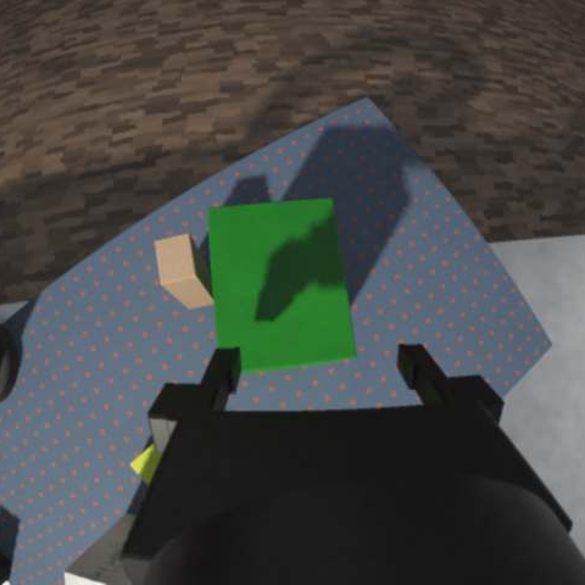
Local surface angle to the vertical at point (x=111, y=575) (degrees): 0
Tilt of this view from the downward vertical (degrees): 12
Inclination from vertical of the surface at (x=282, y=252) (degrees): 90
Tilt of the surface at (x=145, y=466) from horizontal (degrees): 0
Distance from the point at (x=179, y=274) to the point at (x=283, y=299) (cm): 9.8
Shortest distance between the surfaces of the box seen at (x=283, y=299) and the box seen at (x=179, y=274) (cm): 1.8
